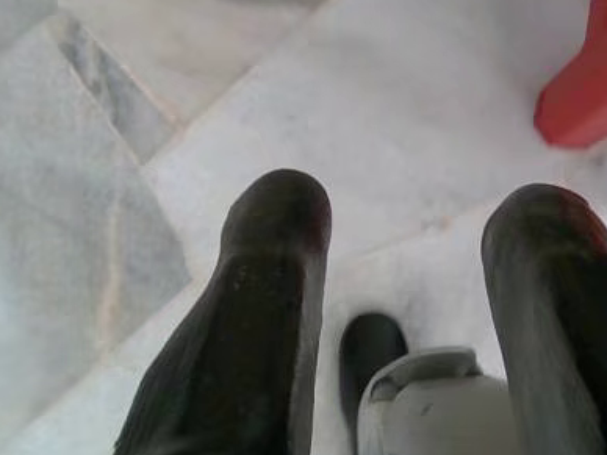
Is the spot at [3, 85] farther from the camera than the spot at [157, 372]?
Yes.

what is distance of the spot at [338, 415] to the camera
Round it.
62 centimeters.

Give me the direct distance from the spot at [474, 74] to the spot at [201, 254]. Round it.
35 centimeters.

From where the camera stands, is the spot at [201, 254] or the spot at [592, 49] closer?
The spot at [592, 49].

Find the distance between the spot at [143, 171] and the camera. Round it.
66 centimeters.

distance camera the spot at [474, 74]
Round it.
67 centimeters.

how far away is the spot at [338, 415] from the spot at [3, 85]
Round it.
48 centimeters.

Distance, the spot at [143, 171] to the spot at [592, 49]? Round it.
45 centimeters.

